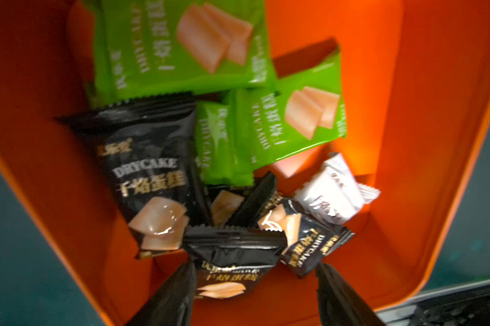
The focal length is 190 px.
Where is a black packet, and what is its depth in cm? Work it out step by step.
Position in the image: (137, 134)
Edge pixels: (125, 101), (140, 210)
Size in the image = √((140 - 125)² + (210 - 101)²) = 110 px
Physical size ≈ 4.7 cm
Distance from the camera = focal length · physical size / size in the image = 190 · 4.7 / 110 = 8.1 cm
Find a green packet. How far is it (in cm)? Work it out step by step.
Position in the image: (170, 47)
Edge pixels: (94, 52), (268, 36)
Size in the image = √((268 - 94)² + (52 - 36)²) = 175 px
Physical size ≈ 7.3 cm
Distance from the camera = focal length · physical size / size in the image = 190 · 7.3 / 175 = 7.9 cm
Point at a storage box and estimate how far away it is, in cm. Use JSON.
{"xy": [429, 54], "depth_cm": 9.8}
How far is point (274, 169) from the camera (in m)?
0.13
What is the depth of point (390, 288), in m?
0.13
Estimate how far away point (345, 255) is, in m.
0.15
